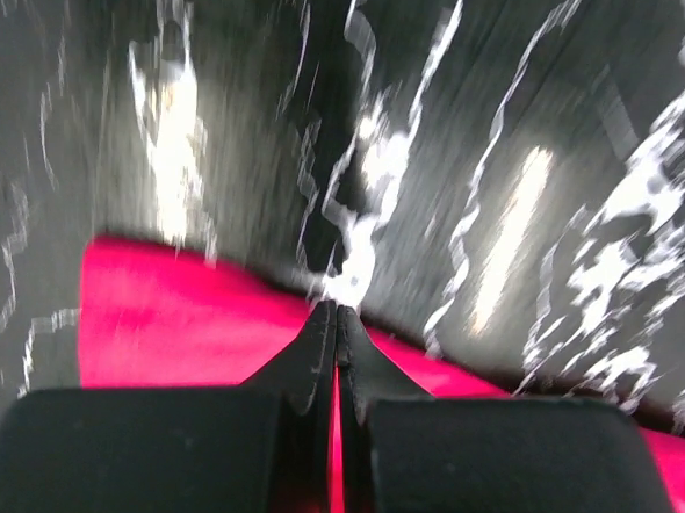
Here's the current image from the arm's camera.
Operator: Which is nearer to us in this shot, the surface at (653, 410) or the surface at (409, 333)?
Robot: the surface at (409, 333)
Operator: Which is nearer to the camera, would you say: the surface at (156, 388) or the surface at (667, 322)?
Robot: the surface at (156, 388)
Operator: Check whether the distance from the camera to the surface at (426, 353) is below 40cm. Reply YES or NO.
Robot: YES
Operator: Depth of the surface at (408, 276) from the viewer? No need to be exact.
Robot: 17cm
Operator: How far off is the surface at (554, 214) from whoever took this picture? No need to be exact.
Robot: 16cm
